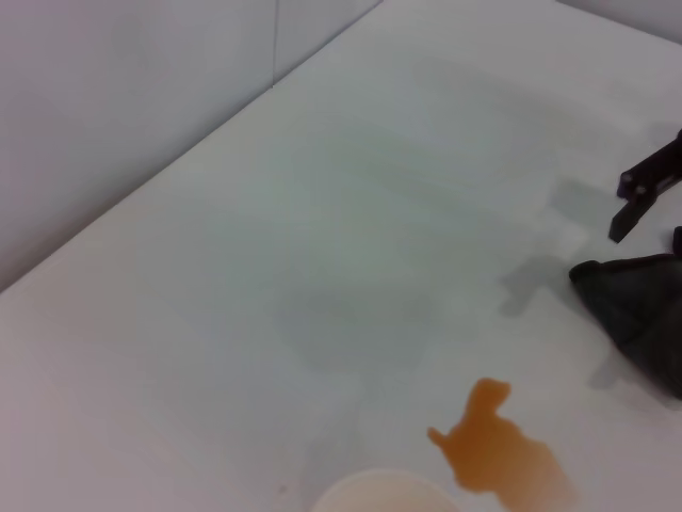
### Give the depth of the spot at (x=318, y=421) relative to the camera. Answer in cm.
37 cm.

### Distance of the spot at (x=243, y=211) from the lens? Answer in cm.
48 cm.

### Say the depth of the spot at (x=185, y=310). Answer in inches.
16 in.

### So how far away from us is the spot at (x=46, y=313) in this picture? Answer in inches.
16 in.

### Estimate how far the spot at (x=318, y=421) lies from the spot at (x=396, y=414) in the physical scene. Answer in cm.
5 cm.

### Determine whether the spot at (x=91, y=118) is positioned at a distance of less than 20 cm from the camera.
Nope.

